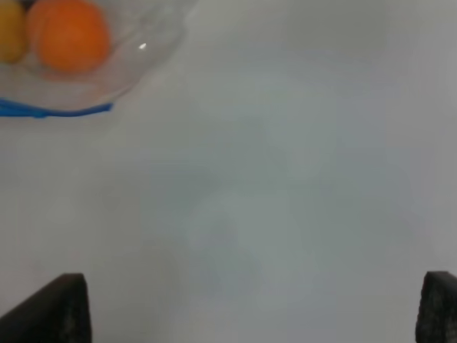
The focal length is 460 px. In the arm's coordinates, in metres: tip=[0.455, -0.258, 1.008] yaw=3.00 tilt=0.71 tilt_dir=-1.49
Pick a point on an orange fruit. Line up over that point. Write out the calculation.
Orange fruit: pixel (67, 34)
Going straight down, the gripper lands at: (304, 322)
Error right in the picture ≈ -0.190 m
Error up in the picture ≈ 0.243 m
Picture right, in the arm's axes = (cos(yaw), sin(yaw)) = (cos(3.00), sin(3.00)) = (-0.990, 0.141)
Picture up, in the arm's axes = (-sin(yaw), cos(yaw)) = (-0.141, -0.990)
Move = error right × picture right + error up × picture up = -0.190 × (-0.990, 0.141) + 0.243 × (-0.141, -0.990) = (0.154, -0.267) m
New position = tip + move = (0.455, -0.258) + (0.154, -0.267) = (0.609, -0.525) m
Distance to move = √(0.154² + (-0.267)²) = 0.308 m
Lined up already (within 0.02 m)? 0.308 ≥ 0.02, so no
